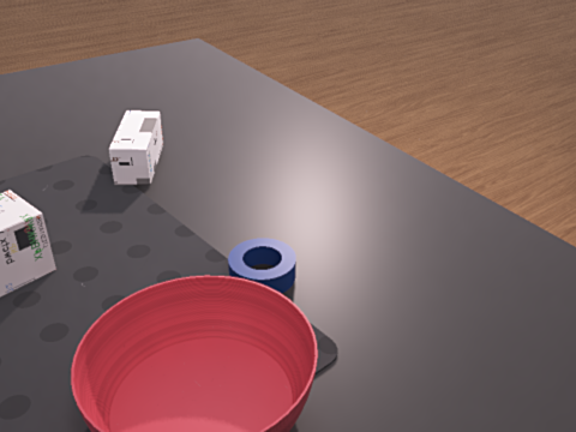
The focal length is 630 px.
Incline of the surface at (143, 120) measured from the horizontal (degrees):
0
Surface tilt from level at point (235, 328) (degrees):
66
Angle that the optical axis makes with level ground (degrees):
34
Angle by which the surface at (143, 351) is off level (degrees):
64
